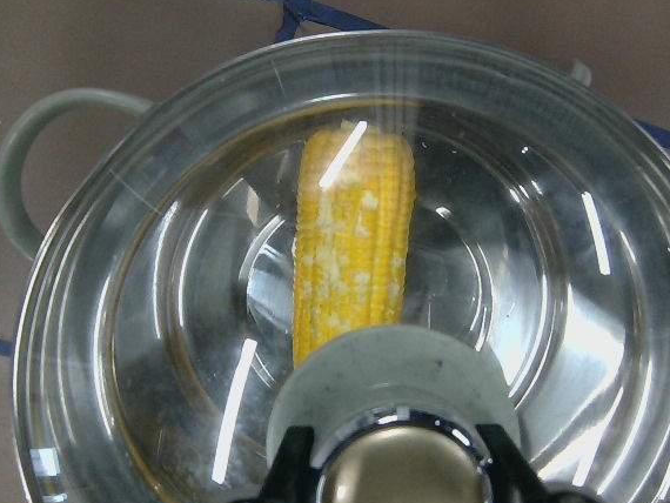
Q: Estimate how far from the lens the corn at column 353, row 247 is.
A: Roughly 228 mm from the viewpoint.
Q: Determine the distance from the spot at column 660, row 126 to the corn at column 353, row 247.
A: Estimated: 206 mm.
Q: How far does the spot at column 92, row 68 lie from the point of view of this shot?
A: Estimated at 298 mm.
Q: I need to know which of the spot at column 660, row 126 and the spot at column 554, row 312 is farther from the camera.
A: The spot at column 660, row 126, I'd say.
